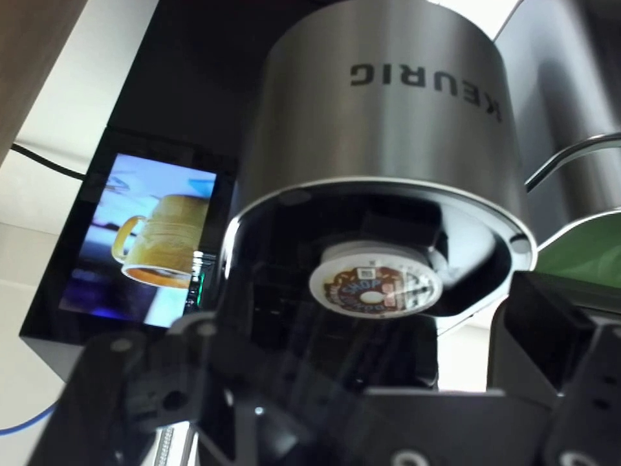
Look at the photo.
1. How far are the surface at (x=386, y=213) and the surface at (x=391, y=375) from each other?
0.11 m
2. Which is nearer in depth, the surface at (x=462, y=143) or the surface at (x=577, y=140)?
The surface at (x=462, y=143)
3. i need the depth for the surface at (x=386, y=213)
0.16 m
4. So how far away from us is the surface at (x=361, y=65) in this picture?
0.17 m
